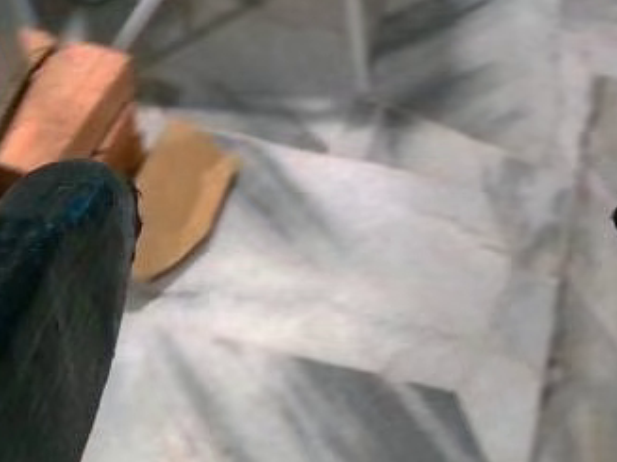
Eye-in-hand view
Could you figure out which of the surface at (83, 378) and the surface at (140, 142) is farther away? the surface at (140, 142)
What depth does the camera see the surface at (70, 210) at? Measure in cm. 7.8 centimetres
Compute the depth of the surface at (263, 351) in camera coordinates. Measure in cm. 93.2 centimetres
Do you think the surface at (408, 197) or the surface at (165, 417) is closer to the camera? the surface at (165, 417)
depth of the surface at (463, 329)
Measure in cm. 97.3 centimetres
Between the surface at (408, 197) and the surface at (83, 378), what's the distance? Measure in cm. 101.3 centimetres
